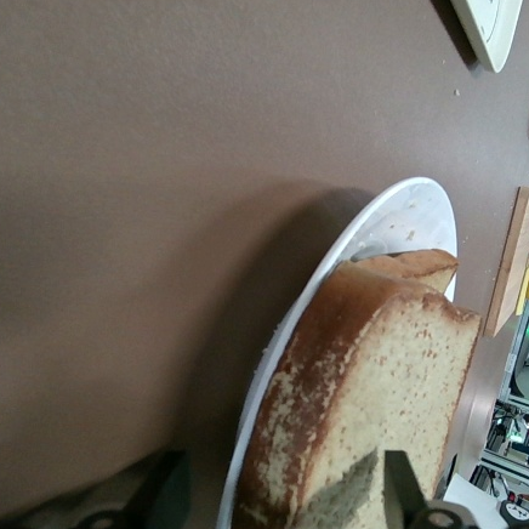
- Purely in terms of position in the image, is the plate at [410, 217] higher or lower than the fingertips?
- Higher.
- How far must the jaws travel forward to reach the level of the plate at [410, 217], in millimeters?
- 56 millimeters.
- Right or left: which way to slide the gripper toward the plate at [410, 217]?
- Right.
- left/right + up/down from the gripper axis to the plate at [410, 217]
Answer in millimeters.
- Right: 53 millimeters / up: 92 millimeters.
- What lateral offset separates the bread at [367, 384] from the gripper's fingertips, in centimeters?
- Right: 2.5 centimeters.
